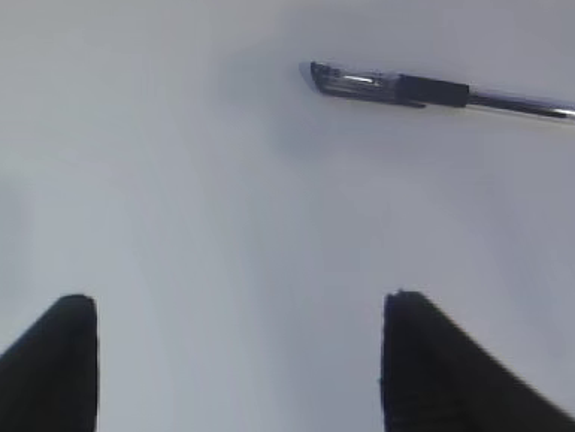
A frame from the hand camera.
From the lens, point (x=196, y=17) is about 31 cm away.
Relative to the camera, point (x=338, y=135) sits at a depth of 32 cm.
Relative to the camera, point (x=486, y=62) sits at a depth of 33 cm.
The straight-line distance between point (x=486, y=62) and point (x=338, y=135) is 7 cm.
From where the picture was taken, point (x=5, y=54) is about 30 cm away.
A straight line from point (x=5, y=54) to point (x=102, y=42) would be 4 cm long.
